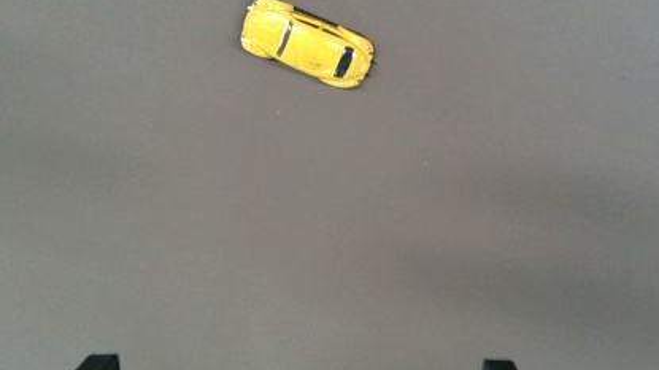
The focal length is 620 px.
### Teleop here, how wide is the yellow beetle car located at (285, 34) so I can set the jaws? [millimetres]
Somewhere near 43 millimetres.

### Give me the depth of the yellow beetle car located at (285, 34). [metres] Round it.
Maybe 0.48 metres.

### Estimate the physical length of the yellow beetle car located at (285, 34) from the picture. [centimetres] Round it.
It's 11 centimetres long.

